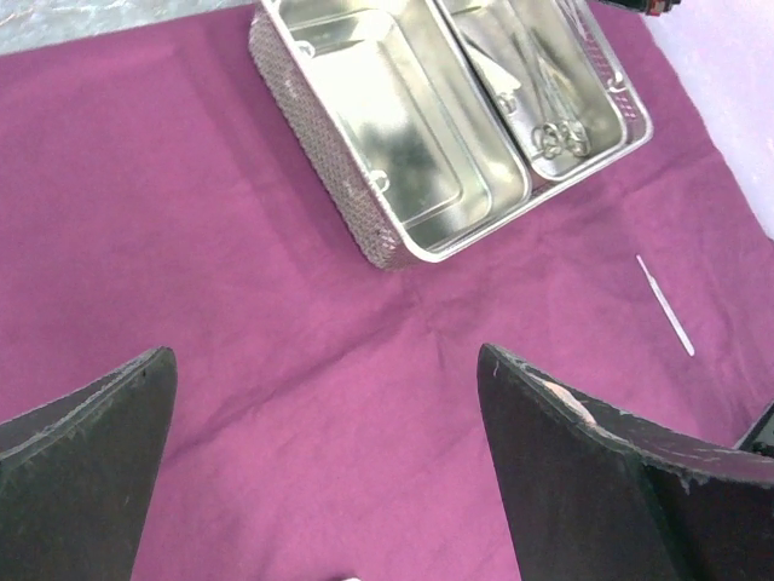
Does reaching the shiny steel tray at (359, 59) mean moving the hand left or right?
Answer: Right
How far to go forward till I'm level with the matte purple cloth at (75, 214)?
Answer: 185 millimetres
How far does the hand have to reach forward to get level with the shiny steel tray at (359, 59)?
Answer: 383 millimetres
